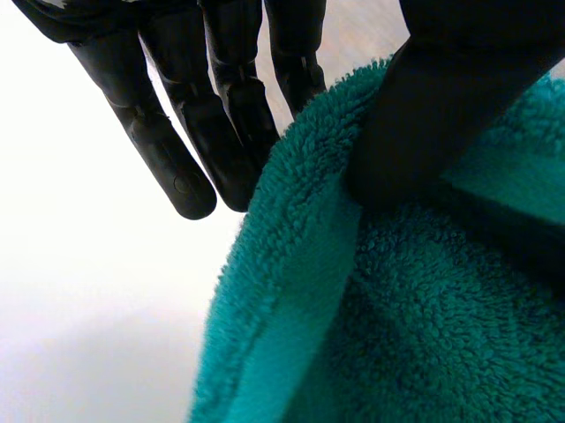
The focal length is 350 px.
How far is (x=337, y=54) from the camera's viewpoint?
0.491 m

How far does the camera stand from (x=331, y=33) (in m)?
0.488
